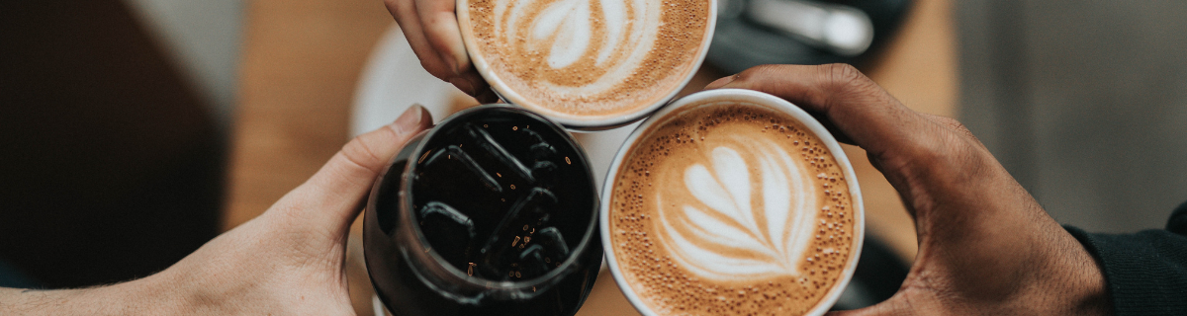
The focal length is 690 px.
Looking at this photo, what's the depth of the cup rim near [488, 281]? 0.240 m
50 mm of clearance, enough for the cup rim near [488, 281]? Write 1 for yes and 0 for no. 0
